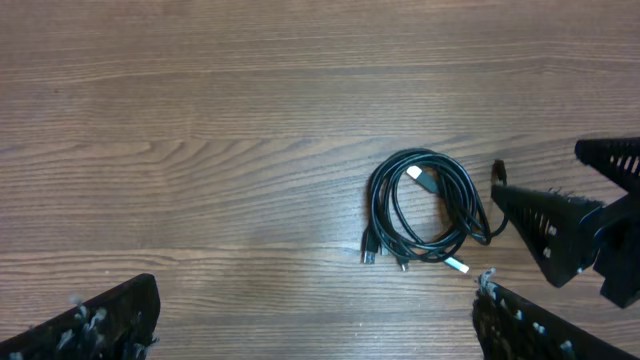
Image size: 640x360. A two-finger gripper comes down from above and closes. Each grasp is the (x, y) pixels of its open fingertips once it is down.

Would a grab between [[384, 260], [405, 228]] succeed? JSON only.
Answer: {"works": true}

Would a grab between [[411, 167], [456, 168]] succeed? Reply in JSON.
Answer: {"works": false, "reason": "finger_hits_object"}

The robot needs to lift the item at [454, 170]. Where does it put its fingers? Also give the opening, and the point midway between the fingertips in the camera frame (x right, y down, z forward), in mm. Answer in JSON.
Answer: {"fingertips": [[426, 226], [431, 275]], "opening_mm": 51, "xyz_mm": [115, 75, 346]}

